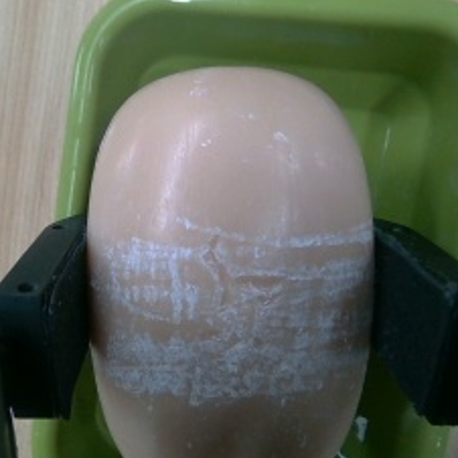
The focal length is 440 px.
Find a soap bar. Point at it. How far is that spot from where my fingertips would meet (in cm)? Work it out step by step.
Where the fingertips would meet: at (219, 249), depth ~ 11.2 cm
Soap bar: at (230, 207), depth ~ 6.4 cm
Ahead = object depth - fingertip depth = 6.4 - 11.2 = -4.8 cm
Right of the fingertips ~ -0.3 cm
Down from the fingertips ~ -0.7 cm
Total distance = sqrt(ahead**2 + right**2 + down**2) = sqrt((-4.8)**2 + (-0.3)**2 + (-0.7)**2) = 4.9 cm
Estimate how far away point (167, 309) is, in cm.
6.7
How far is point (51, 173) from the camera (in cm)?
13.4
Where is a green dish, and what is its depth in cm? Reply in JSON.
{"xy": [408, 57], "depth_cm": 9.3}
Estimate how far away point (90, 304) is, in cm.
7.8
